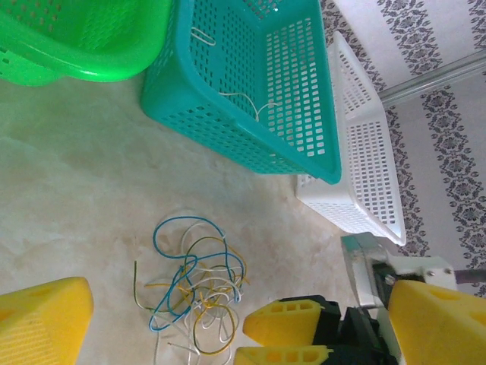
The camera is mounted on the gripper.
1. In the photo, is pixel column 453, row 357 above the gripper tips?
No
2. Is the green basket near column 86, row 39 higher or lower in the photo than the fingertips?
Higher
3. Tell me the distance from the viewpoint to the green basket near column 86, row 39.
23.7 centimetres
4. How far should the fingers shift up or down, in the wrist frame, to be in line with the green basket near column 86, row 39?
Up by 7.2 centimetres
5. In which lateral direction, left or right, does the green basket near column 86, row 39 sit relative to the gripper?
Left
